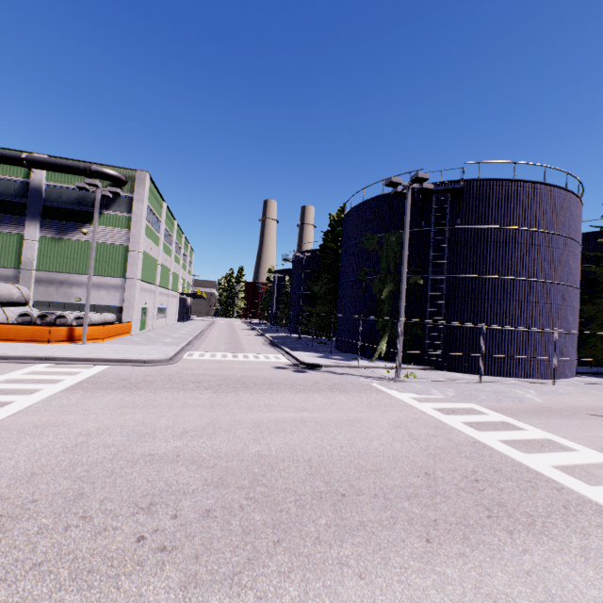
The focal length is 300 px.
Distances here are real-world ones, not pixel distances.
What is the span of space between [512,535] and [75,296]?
3196 centimetres

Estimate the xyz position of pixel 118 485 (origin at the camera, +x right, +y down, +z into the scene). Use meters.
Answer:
(-3.10, 3.11, 5.09)

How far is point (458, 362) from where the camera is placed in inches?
736

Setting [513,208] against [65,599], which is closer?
[65,599]

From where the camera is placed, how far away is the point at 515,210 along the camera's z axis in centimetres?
1866

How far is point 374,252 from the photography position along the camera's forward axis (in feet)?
73.6

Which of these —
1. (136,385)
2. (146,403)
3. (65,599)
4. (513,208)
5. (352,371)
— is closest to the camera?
(65,599)

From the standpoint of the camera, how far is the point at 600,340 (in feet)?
76.1

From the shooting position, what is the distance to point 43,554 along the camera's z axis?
11.9 feet

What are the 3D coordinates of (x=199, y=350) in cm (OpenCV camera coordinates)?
(-736, 349, 2170)

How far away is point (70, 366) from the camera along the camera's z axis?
13758mm

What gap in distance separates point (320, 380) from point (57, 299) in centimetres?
2520

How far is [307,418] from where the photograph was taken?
354 inches

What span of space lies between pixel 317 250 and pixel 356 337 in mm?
21556

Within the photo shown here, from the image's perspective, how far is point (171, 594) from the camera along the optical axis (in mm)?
3242

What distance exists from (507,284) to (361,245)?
10047 millimetres

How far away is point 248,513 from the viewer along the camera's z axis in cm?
462

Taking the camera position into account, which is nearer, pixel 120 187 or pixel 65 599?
pixel 65 599

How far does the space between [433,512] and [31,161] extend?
34269 mm

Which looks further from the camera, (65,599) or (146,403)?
(146,403)

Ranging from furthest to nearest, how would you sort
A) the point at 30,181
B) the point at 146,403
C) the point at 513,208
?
the point at 30,181, the point at 513,208, the point at 146,403

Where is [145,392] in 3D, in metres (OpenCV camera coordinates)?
(-5.44, 3.17, 10.52)

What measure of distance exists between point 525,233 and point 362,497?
2005 centimetres
